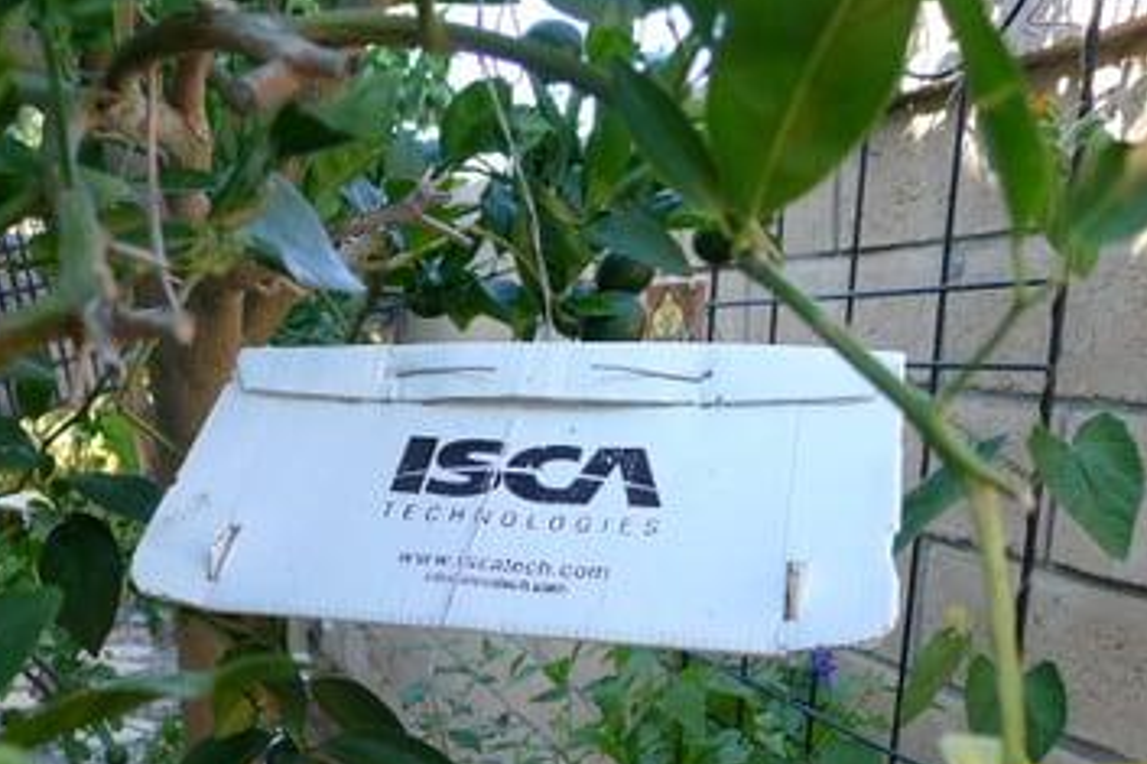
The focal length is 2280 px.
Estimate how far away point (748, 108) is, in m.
0.51
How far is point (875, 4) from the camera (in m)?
0.49
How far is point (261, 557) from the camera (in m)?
0.75
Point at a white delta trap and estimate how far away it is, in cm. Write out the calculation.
Pixel: (544, 495)
Edges: (167, 495), (895, 495)
Size in the image = 895 - 167 = 728 px
Actual size ≈ 23.9 cm
Depth = focal length × actual size / size in the image = 2280 × 23.9 / 728 = 74.9 cm
